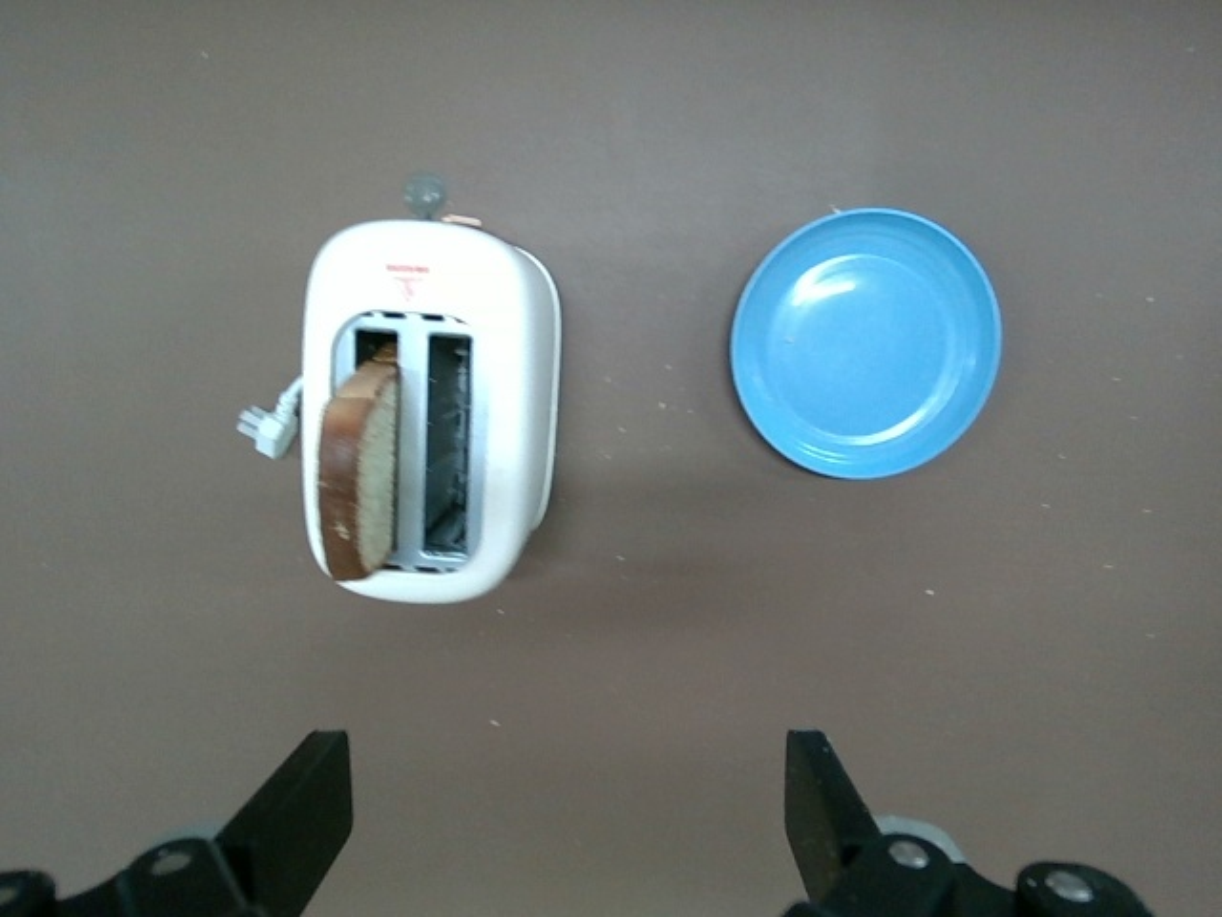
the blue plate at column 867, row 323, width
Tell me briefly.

Something like 198 mm.

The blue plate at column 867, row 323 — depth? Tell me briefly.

Depth: 561 mm.

